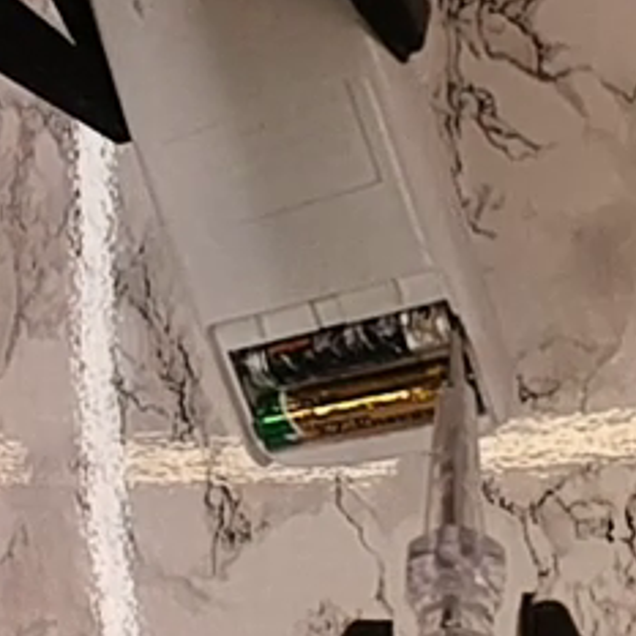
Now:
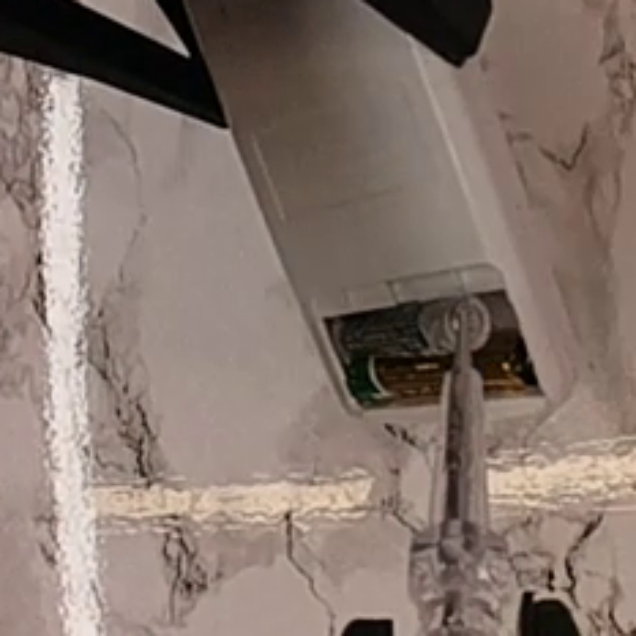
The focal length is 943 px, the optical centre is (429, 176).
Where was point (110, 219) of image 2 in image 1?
hidden
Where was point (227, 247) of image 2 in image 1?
hidden
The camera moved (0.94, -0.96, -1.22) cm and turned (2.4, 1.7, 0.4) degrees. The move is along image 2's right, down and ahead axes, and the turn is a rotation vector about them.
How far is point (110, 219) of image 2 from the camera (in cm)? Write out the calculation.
In image 1: hidden, so can't triangulate
Estimated depth ≈ 30.8 cm
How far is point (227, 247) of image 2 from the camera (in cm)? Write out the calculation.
In image 1: hidden, so can't triangulate
Estimated depth ≈ 30.7 cm
